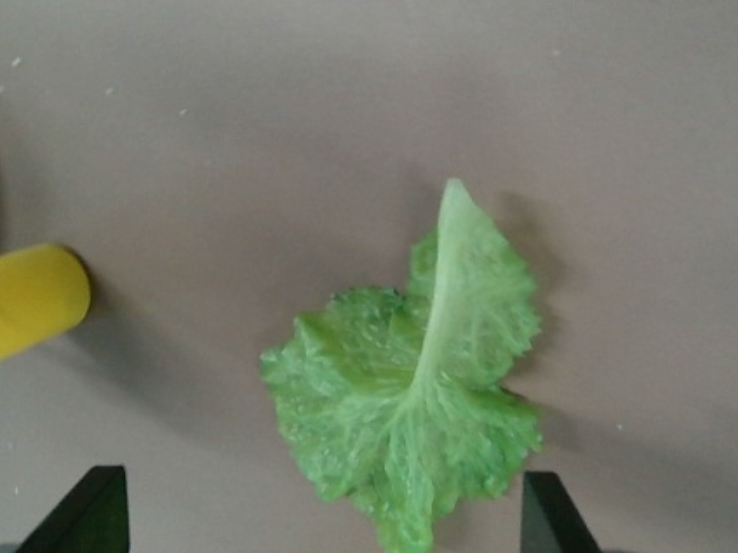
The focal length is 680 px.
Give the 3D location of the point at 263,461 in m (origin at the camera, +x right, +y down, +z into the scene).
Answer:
(-0.052, 0.092, 0.341)

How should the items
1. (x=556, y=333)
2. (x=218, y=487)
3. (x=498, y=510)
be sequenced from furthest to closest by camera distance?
(x=218, y=487)
(x=498, y=510)
(x=556, y=333)

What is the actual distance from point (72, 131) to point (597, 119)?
0.818 feet

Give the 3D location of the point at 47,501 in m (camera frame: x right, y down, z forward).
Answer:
(-0.198, 0.138, 0.422)

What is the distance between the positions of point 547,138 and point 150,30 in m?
0.182

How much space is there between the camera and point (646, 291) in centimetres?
24.3

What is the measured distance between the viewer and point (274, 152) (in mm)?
289

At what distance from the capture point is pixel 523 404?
0.887 feet

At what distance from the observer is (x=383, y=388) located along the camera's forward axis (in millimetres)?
275

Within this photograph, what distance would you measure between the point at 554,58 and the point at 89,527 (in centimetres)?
20.1

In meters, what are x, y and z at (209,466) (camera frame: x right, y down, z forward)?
(-0.083, 0.099, 0.357)

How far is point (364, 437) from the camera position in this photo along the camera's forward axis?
29.0cm

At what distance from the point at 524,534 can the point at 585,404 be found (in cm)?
12.8

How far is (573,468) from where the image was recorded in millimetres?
274

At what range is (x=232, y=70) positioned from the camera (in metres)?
0.286

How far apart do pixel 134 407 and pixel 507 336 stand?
0.716 feet

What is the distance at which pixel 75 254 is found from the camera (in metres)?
0.354

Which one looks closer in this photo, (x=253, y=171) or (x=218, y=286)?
(x=253, y=171)

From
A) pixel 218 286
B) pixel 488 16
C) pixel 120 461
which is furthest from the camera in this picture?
pixel 120 461

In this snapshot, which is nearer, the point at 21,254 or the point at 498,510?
the point at 498,510

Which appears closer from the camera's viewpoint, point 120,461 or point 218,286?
point 218,286

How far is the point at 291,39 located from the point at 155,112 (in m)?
0.079

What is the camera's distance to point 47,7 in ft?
1.040
